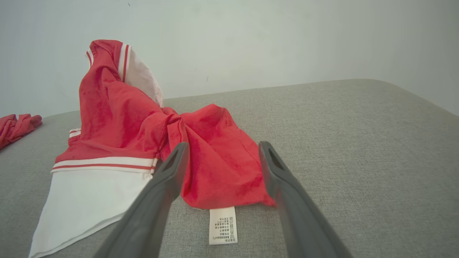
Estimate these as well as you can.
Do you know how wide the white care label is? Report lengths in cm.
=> 3 cm.
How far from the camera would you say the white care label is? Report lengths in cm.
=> 17 cm.
